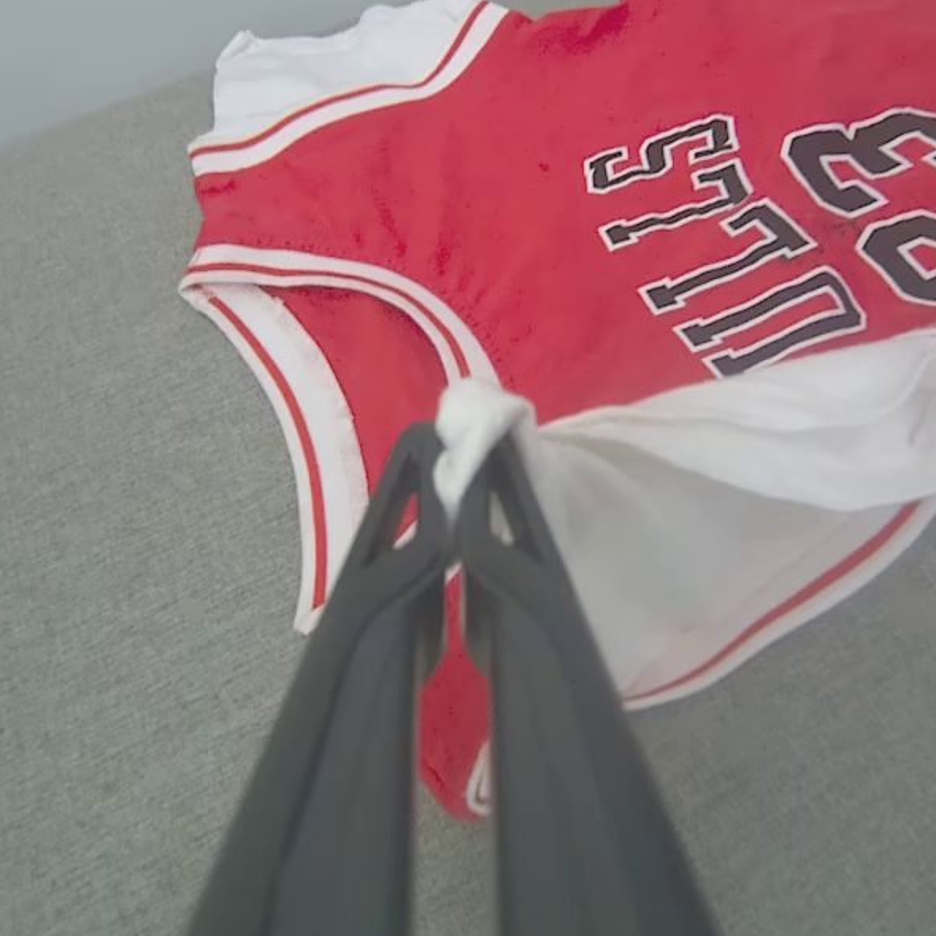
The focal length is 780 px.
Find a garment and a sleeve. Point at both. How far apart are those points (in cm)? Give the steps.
Garment: at (702, 207), depth ≈ 29.6 cm
Sleeve: at (356, 345), depth ≈ 27.0 cm
Offset in the image plane ≈ 13.8 cm
Depth offset = 29.6 - 27.0 = 2.6 cm
Straight-line distance = sqrt(offset in the image plane^2 + depth offset^2) = sqrt(13.8^2 + 2.6^2) = 14.0 cm
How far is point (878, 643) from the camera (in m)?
0.212
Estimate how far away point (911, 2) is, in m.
0.367
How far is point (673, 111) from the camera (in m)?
0.330
